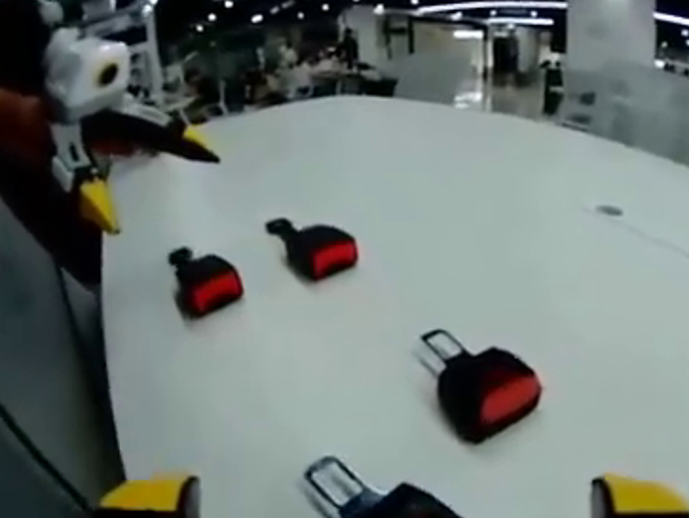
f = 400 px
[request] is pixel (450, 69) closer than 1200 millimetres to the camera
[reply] Nope
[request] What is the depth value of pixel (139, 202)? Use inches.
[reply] Its depth is about 27 inches.
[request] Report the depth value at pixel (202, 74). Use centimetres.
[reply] Close to 507 centimetres.
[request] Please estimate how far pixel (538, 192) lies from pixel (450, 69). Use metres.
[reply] Just about 1.77 metres.
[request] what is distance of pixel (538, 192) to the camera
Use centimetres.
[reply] I'd estimate 55 centimetres.
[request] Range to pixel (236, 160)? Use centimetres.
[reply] Close to 85 centimetres.
